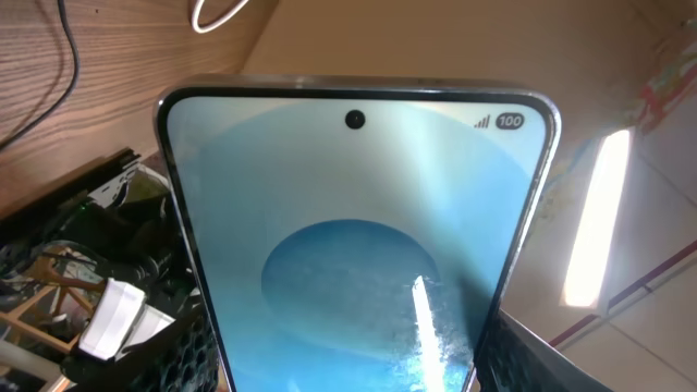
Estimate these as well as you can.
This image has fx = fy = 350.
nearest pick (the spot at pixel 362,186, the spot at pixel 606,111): The spot at pixel 362,186.
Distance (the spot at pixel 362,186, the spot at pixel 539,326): 299.7 cm.
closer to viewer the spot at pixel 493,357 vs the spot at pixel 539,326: The spot at pixel 493,357.
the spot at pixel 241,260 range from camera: 7.5 cm.
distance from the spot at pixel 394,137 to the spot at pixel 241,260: 4.1 cm.
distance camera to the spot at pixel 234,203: 6.8 cm.
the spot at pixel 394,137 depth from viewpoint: 6.1 cm.
